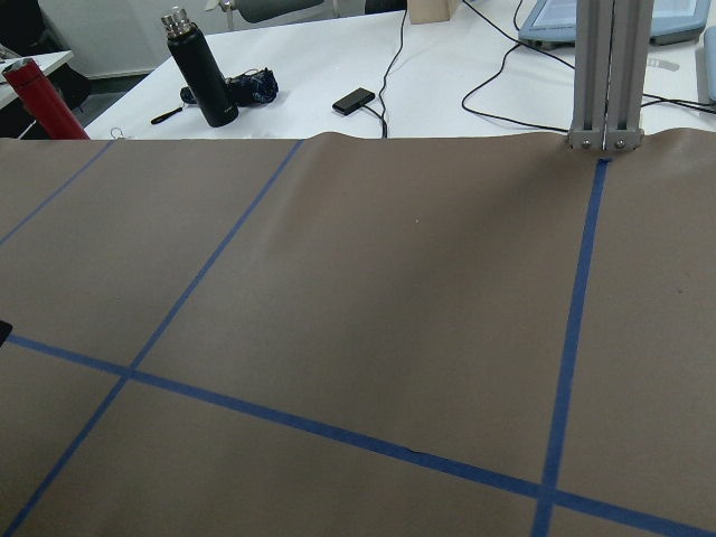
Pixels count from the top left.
Q1. Give me the depth of the spot at pixel [366, 20].
1: 127.8 centimetres
2: 260.1 centimetres
A1. 1

Q2. The spot at pixel [366, 20] to the spot at pixel [571, 420], how far?
1: 187.0 centimetres
2: 116.6 centimetres
A2. 2

Q3. The spot at pixel [229, 329] — depth?
1: 16.7 centimetres
2: 52.5 centimetres
3: 92.9 centimetres
4: 29.6 centimetres
A3. 2

Q4. I want to know how far the spot at pixel [640, 214] is from the spot at pixel [67, 506].
1: 175.7 centimetres
2: 56.9 centimetres
3: 32.4 centimetres
4: 100.0 centimetres
A4. 2

Q5. What's the camera-distance offset of the spot at pixel [103, 172] beyond the spot at pixel [571, 420]?
1: 47.7 centimetres
2: 25.1 centimetres
3: 13.2 centimetres
4: 90.5 centimetres
A5. 1

Q6. Distance from camera: which is greater, the spot at pixel [88, 185] or the spot at pixel [67, 506]?
1: the spot at pixel [67, 506]
2: the spot at pixel [88, 185]
A6. 2

Q7. the depth at the spot at pixel [640, 214]?
1: 48.0 centimetres
2: 22.6 centimetres
A7. 1

